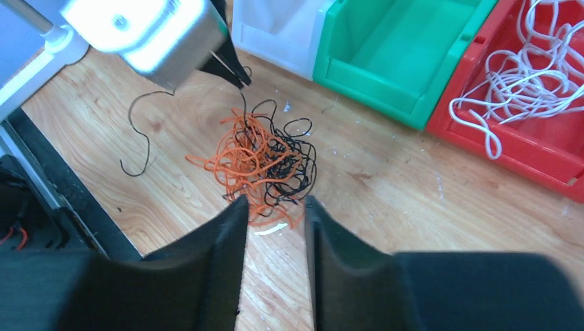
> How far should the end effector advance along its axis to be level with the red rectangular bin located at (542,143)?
2.7 in or so.
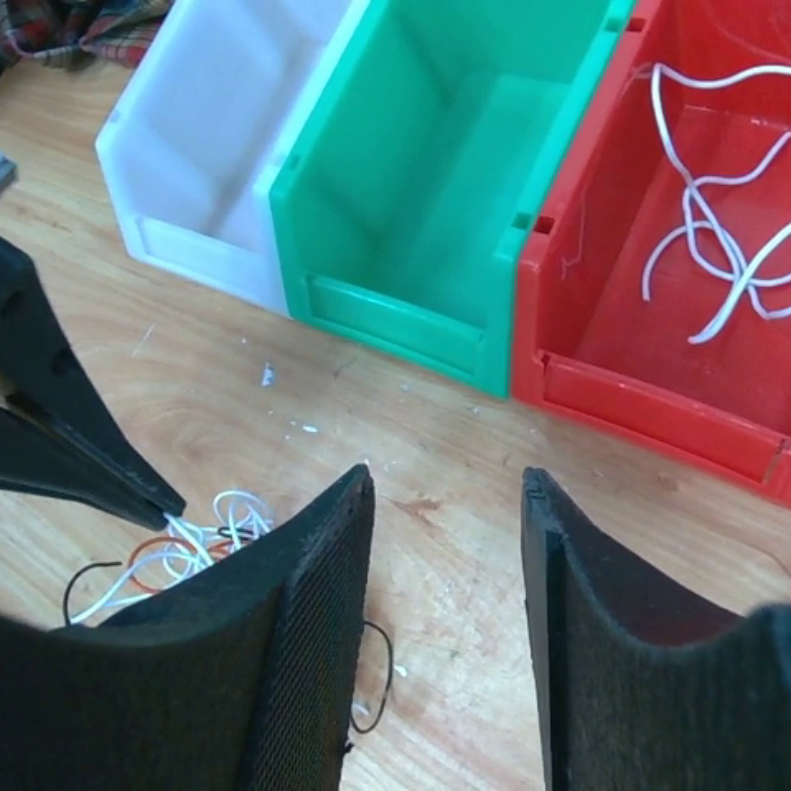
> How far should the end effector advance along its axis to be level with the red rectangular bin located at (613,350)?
5.4 in or so.
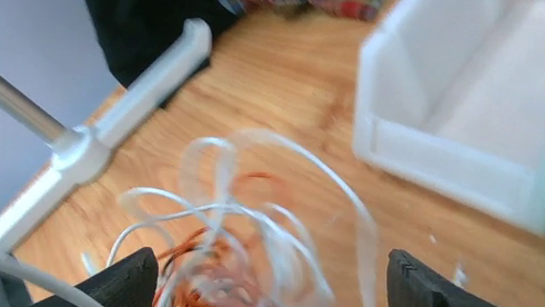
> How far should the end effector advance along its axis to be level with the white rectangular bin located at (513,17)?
9.0 in or so.
